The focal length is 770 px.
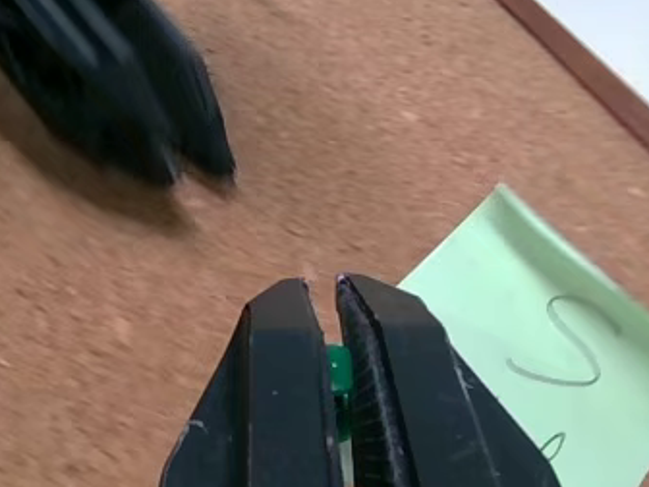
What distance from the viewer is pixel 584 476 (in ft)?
0.52

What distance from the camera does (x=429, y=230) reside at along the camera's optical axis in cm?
21.1

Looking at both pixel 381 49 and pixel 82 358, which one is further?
pixel 381 49

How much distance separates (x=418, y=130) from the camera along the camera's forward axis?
24.6cm

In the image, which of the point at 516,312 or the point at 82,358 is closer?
the point at 82,358

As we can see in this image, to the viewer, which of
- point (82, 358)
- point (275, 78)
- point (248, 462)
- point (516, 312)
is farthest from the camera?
point (275, 78)

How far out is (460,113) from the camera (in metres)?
0.26

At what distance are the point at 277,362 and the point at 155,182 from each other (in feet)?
0.41

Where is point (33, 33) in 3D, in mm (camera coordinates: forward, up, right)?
(174, 50, -69)

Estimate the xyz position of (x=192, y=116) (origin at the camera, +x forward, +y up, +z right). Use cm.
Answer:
(19.1, 3.2, -3.4)

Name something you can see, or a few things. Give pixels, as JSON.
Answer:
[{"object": "green pushpin", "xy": [335, 375]}]

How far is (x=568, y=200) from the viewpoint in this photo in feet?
0.78

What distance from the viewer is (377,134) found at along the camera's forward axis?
23.9 cm

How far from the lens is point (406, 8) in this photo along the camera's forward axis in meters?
0.31

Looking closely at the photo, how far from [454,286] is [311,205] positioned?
0.05m

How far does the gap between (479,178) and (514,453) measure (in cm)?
17.2

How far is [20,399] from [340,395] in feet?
0.29

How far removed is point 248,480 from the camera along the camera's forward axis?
2.45 inches
